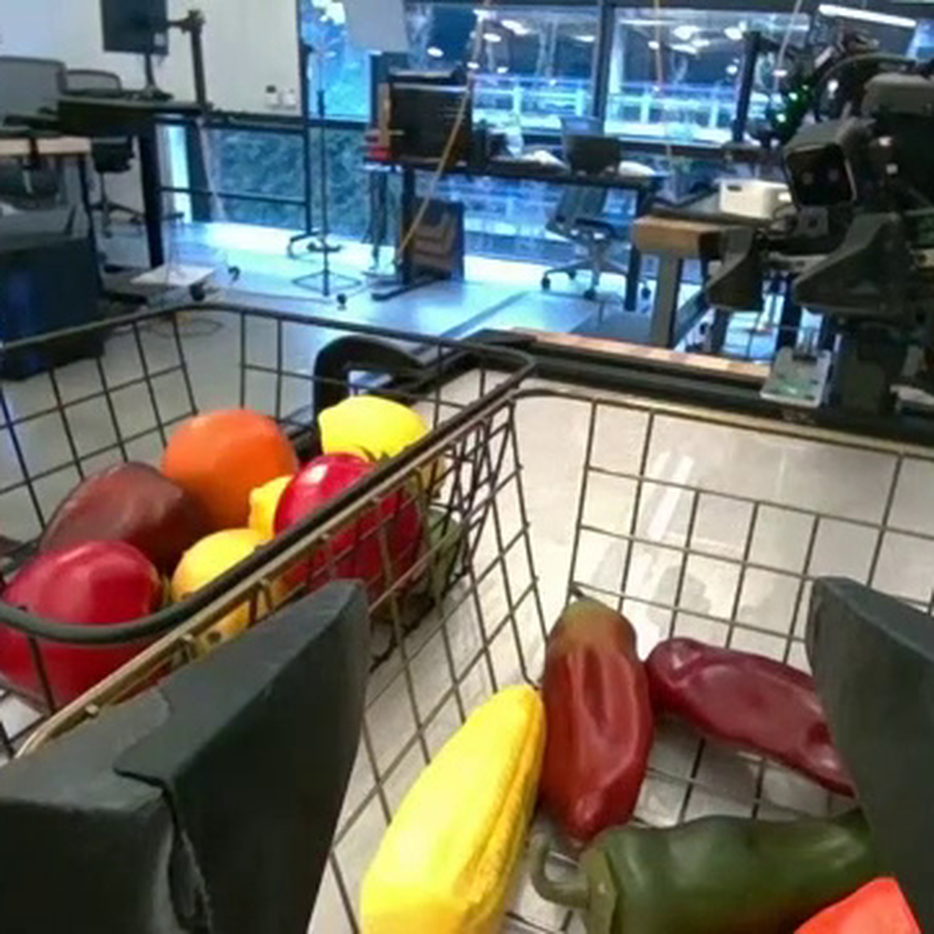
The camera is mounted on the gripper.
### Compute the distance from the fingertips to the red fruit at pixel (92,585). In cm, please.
27.7

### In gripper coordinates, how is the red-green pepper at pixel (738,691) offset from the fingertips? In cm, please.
8.0 to the right, 14.1 down and 19.0 forward

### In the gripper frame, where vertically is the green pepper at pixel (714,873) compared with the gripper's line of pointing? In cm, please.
14.1 down

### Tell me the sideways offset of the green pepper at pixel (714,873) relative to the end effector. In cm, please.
5.0 to the right

